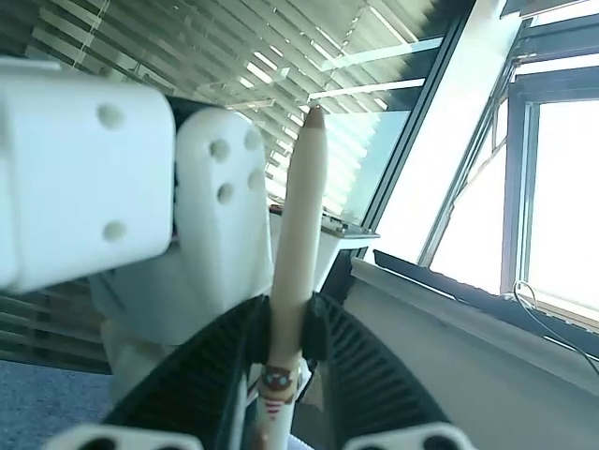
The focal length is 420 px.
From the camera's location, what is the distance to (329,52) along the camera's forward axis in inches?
26.95

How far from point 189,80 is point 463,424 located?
1.867 ft

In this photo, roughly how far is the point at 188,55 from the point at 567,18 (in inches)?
29.29

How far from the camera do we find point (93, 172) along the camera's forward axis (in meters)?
0.09

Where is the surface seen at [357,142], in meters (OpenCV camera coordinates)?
(0.082, -0.143, 0.735)

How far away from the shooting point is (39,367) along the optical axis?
0.45 metres

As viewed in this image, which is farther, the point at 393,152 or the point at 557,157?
the point at 557,157

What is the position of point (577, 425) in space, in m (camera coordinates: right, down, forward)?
(0.265, 0.198, 0.418)

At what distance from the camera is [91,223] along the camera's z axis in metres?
0.09

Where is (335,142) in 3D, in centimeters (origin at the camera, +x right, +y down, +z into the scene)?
(4.2, -14.0, 71.5)

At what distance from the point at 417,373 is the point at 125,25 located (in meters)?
0.59

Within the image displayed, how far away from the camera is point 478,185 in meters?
0.87

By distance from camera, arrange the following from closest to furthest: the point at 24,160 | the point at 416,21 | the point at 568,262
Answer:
the point at 24,160 → the point at 416,21 → the point at 568,262

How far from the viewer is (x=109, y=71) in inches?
21.24

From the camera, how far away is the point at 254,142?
5.20 inches

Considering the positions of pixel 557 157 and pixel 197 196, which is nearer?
pixel 197 196

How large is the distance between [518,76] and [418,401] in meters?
0.94

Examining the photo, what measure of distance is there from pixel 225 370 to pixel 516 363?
0.48m

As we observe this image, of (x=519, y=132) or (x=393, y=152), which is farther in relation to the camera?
(x=519, y=132)

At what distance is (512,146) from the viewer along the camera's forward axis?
0.88 meters

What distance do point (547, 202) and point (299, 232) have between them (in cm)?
95.0

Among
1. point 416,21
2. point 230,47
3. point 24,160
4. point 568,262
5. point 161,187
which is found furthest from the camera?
point 568,262

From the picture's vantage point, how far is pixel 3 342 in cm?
53.2
